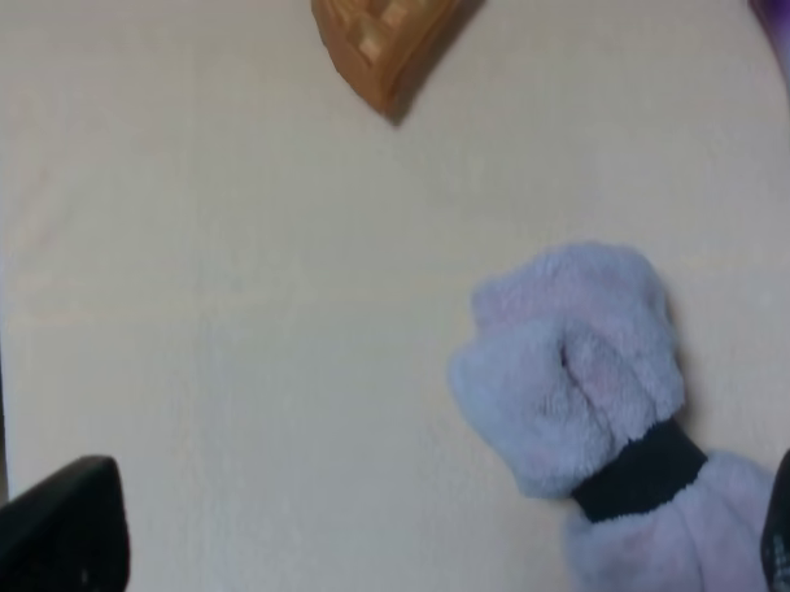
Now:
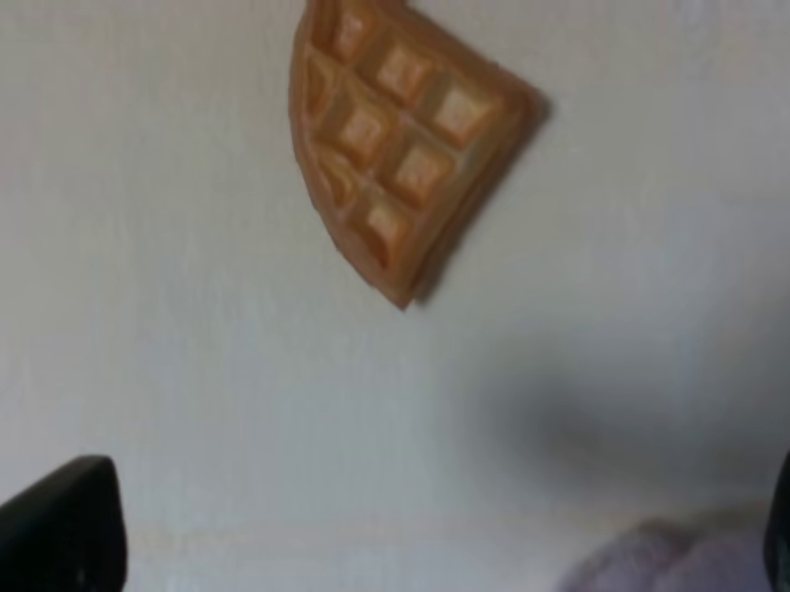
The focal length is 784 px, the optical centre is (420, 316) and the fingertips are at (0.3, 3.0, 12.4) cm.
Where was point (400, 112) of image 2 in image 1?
out of view
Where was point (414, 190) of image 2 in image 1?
[391, 20]
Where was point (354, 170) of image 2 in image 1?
[351, 5]
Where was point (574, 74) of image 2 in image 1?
out of view
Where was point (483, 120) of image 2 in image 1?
out of view
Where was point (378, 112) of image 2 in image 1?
out of view
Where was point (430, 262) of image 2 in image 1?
[402, 81]
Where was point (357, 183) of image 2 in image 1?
[353, 13]
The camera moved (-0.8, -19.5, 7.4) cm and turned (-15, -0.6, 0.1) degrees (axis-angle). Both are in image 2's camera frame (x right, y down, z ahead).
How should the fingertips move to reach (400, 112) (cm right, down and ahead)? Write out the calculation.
In image 1: out of view, so can't triangulate
Estimated depth ≈ 25.4 cm
Right of the camera = (x − centre x) × depth / focal length = (400 − 420) × 25.4 / 784 = -0.6 cm
Down from the camera = (y − centre y) × depth / focal length = (112 − 316) × 25.4 / 784 = -6.6 cm
Offset = (right, down, depth) − fingertips = (-0.6, -6.6, 25.4) − (0.3, 3.0, 12.4) = (-0.9, -9.6, 13.0) cm
Is that point where the fingertips would close? no
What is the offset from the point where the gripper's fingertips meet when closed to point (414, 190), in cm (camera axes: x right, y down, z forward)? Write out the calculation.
In image 1: (391, 20)
Lens distortion: small
With the camera's turn undone = (391, 20) rotated by (15, 0.6, -0.1) degrees = (395, -247)
Disparity in y = -247 − 190 = -437 px
Pixels from centre = -247 − 316 = -563 px
Depth = (focal length × move down − pixels from centre × move ahead) / disparity = (784 × (-19.5) − (-563) × 7.4) / (-437) = (-15288 − (-4166.2)) / (-437) = -11121.8 / (-437) = 25.5 cm
Right of the camera = (x − centre x) × depth / focal length = (414 − 420) × 25.5 / 784 = -0.2 cm
Down from the camera = (y − centre y) × depth / focal length = (190 − 316) × 25.5 / 784 = -4.1 cm
Offset = (right, down, depth) − fingertips = (-0.2, -4.1, 25.5) − (0.3, 3.0, 12.4) = (-0.5, -7.1, 13.1) cm
Is that point where the fingertips would close? no
